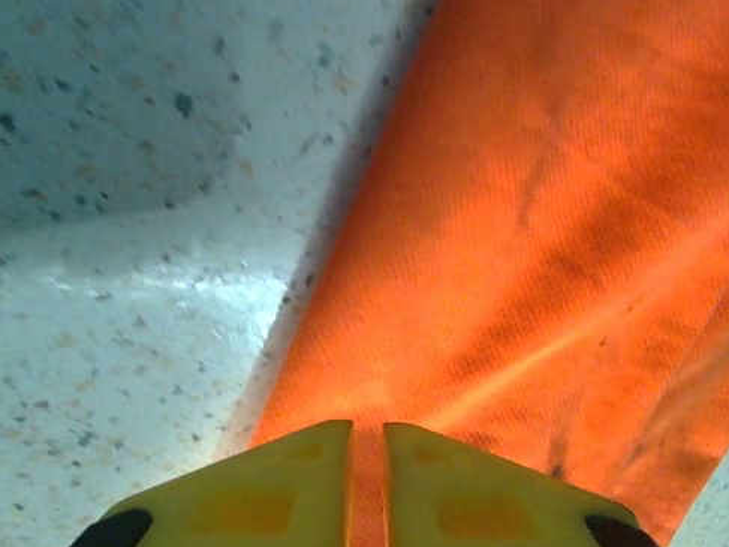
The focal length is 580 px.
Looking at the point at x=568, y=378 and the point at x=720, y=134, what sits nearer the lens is the point at x=720, y=134.
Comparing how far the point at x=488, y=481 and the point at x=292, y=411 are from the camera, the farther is the point at x=292, y=411.
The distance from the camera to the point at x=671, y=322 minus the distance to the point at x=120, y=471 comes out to 5.6 cm.
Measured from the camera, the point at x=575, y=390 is 18.1 cm away.
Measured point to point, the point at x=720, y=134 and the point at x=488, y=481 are 12.9 cm apart.
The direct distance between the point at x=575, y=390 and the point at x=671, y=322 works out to 4.0 cm.
